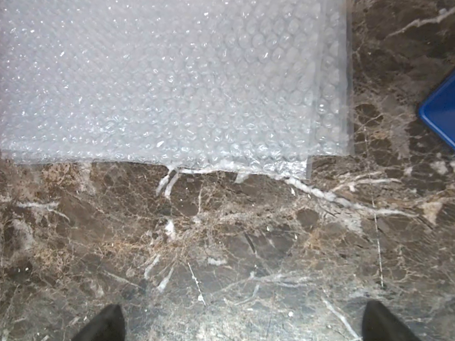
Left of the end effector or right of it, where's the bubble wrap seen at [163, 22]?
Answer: Left
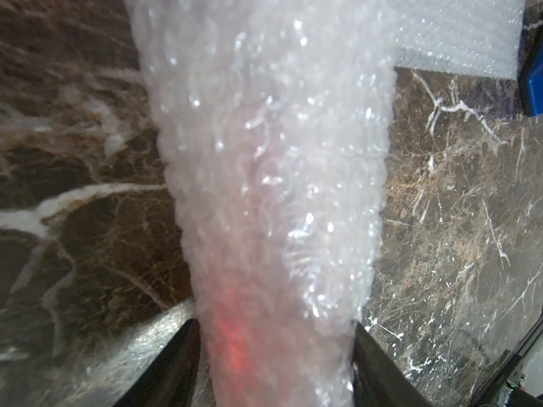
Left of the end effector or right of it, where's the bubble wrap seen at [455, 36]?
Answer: Right
